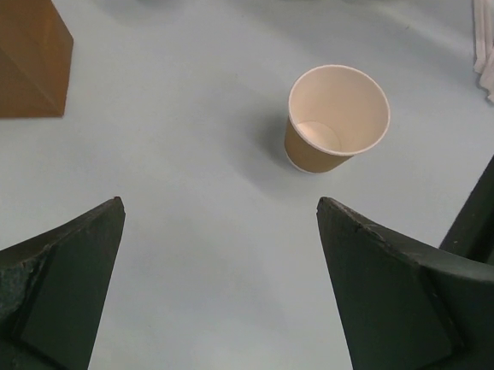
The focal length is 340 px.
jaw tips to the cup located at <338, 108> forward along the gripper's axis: 181mm.
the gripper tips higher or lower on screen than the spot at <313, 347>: Higher.
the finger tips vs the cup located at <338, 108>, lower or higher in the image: Lower.
